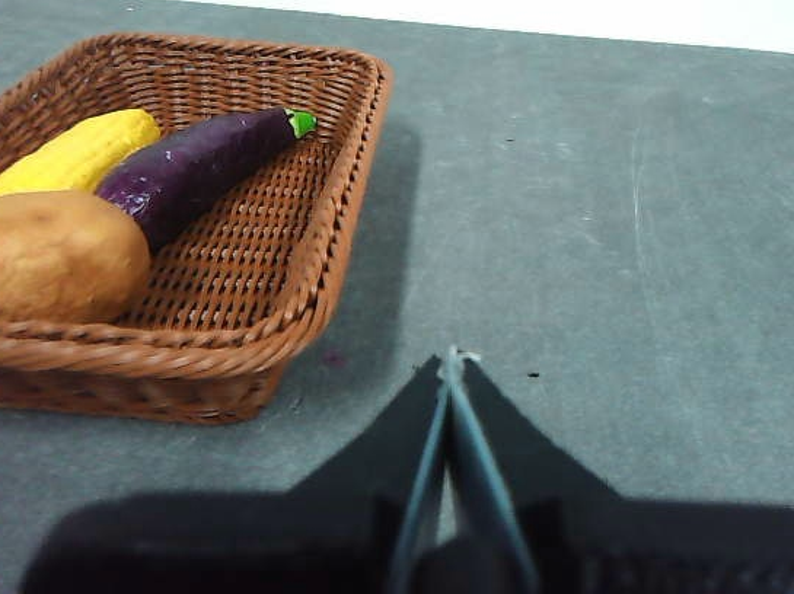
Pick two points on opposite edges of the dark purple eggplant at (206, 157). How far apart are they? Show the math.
Physical size ≈ 3.7 cm
Opposite edges: (185, 130), (231, 188)
Apparent size = √((231 - 185)² + (188 - 130)²) = 74 px
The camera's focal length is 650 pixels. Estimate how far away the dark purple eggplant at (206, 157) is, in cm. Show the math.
Distance = focal length · physical size / apparent size = 650 · 3.7 / 74 = 32.5 cm
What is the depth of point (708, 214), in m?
0.431
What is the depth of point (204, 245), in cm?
33.3
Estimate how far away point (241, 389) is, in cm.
23.1
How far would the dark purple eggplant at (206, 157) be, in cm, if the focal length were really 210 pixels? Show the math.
Distance = focal length · physical size / apparent size = 210 · 3.7 / 74 = 10.5 cm
